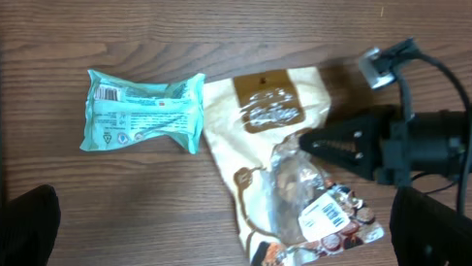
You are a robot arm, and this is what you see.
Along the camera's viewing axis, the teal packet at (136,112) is 32.0 centimetres out.
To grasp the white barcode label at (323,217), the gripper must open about 5.5 centimetres.
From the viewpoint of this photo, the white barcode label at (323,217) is 36.6 centimetres away.
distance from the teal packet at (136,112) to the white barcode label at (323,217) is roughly 24.6 centimetres
